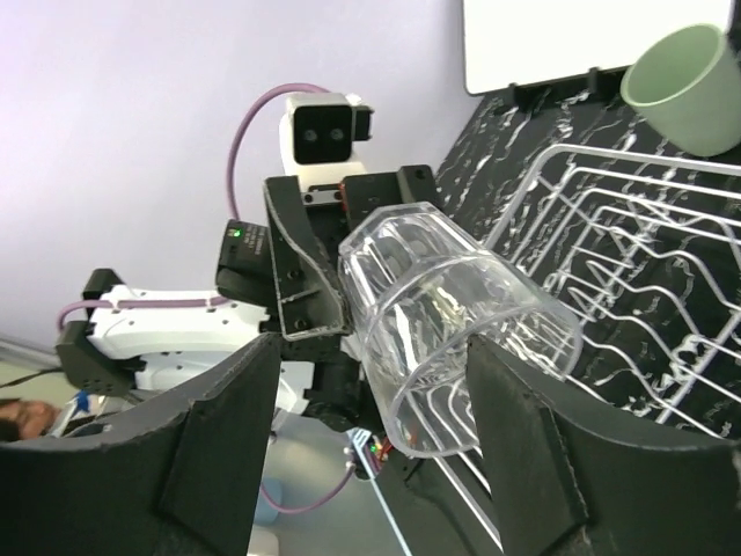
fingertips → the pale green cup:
39.0cm
